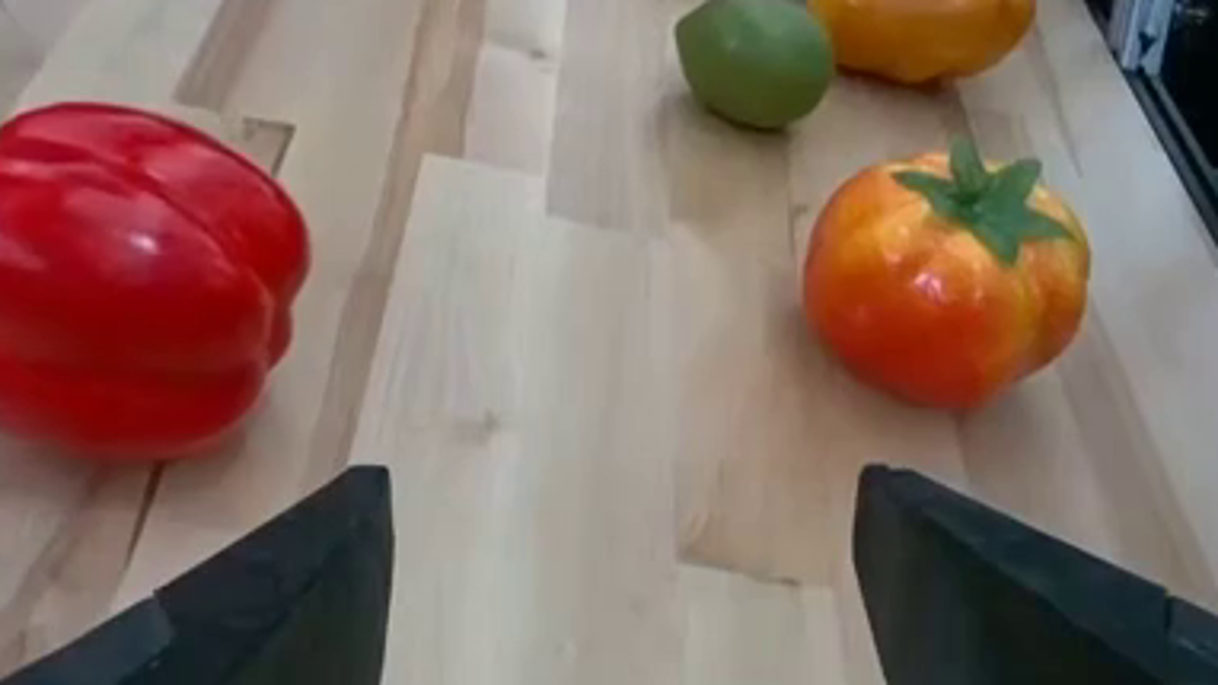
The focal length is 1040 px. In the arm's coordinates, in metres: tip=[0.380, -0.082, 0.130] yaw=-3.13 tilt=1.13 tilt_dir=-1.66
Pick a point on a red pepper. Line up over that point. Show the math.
Red pepper: at (97, 269)
Where the gripper would land: below the image
Gap right in the image ≈ -0.087 m
Gap up in the image ≈ 0.091 m
Image right, in the arm's axes = (cos(yaw), sin(yaw)) = (cos(-3.13), sin(-3.13)) = (-1.000, -0.012)
Image up, in the arm's axes = (-sin(yaw), cos(yaw)) = (0.012, -1.000)
Move = gap right · image right + gap up · image up = -0.087 · (-1.000, -0.012) + 0.091 · (0.012, -1.000) = (0.088, -0.090) m
New position = tip + move = (0.380, -0.082) + (0.088, -0.090) = (0.468, -0.172) m
Distance to move = √(0.088² + (-0.090)²) = 0.126 m
Already lined up (within 0.02 m)? 0.126 ≥ 0.02, so no
